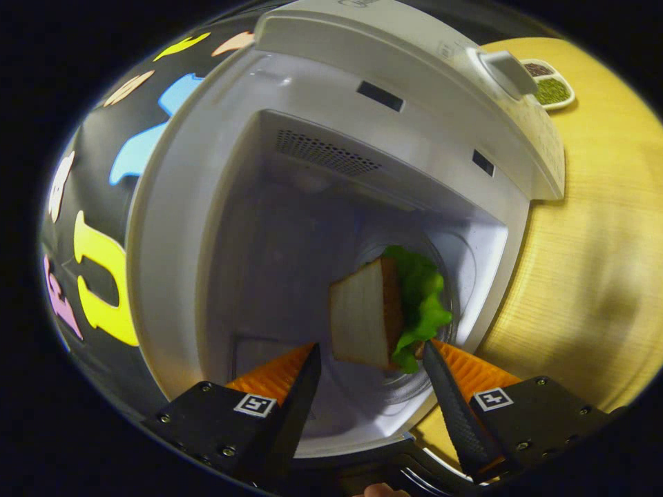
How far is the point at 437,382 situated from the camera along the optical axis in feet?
0.297

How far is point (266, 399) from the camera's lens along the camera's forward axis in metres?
0.061

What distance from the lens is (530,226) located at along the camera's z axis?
138 mm

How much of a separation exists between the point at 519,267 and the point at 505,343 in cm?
8.0

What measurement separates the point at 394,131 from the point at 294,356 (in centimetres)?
13.9

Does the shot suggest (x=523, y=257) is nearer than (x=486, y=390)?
No

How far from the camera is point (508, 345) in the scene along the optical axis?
0.127m

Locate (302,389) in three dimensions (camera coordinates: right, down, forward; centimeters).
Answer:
(-1.7, 7.3, 8.2)

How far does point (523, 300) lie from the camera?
130mm

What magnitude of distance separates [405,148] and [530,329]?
0.186 meters

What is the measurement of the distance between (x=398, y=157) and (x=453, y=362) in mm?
123

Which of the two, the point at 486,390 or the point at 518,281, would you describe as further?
the point at 518,281

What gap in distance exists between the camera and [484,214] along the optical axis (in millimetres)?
115

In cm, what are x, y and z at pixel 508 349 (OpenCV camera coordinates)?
(15.0, 10.2, 12.6)

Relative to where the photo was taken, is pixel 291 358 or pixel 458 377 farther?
pixel 291 358

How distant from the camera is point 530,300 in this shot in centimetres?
12.4

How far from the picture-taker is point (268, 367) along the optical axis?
0.097 meters
